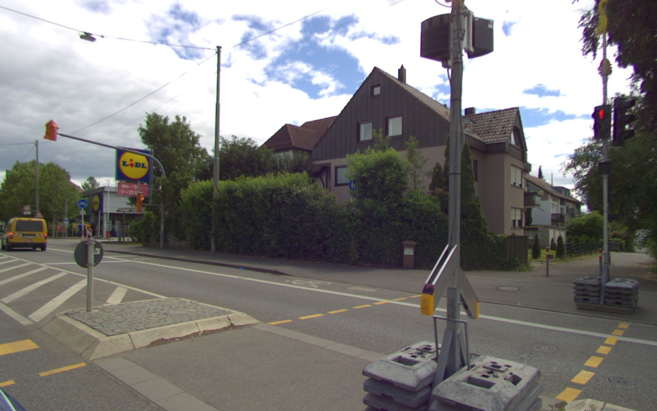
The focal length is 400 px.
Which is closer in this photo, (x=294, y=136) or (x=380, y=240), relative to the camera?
(x=380, y=240)

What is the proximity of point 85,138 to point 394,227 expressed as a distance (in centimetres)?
1679

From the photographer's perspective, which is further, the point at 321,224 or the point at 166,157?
the point at 166,157

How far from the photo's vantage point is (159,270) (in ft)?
42.1

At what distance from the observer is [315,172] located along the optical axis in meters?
30.3

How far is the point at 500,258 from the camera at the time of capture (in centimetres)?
1426

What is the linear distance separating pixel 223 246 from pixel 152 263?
4223 millimetres

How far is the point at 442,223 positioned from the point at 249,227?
8.18m

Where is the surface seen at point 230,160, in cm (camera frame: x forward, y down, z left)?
(2380, -261, 580)

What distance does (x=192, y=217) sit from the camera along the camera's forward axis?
67.8 ft

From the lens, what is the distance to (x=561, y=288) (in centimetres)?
921

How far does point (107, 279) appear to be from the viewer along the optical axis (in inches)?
404

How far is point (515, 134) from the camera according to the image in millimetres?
27551

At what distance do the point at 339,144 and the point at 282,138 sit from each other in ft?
20.2

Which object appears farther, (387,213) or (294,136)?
(294,136)

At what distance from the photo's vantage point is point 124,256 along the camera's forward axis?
18945mm

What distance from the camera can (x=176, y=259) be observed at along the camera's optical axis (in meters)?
17.6

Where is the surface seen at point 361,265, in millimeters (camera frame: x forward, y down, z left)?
(13832, 2017, -1130)

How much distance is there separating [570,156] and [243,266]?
41.6 ft

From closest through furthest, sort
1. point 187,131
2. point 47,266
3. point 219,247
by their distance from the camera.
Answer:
point 47,266 < point 219,247 < point 187,131

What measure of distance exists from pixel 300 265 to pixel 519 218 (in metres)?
20.2

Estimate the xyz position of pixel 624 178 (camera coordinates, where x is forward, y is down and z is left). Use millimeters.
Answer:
(13809, -915, -10250)

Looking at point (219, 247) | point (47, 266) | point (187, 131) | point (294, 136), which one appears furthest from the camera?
point (187, 131)
